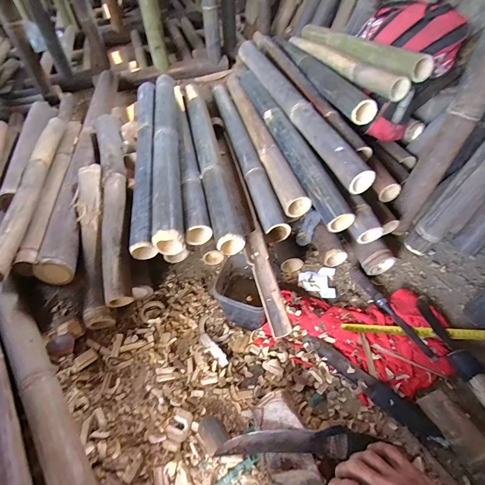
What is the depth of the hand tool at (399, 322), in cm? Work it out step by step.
Edge pixels: (351, 265), (432, 361)
Physical size across the line of sight ≈ 26.6 cm
Size in pixels = √((432 − 351)² + (361 − 265)²) = 126 px
Focal length ≈ 320 px
Distance from the camera = focal length × physical size ÷ size in pixels = 320 × 26.6 ÷ 126 = 67.6 cm
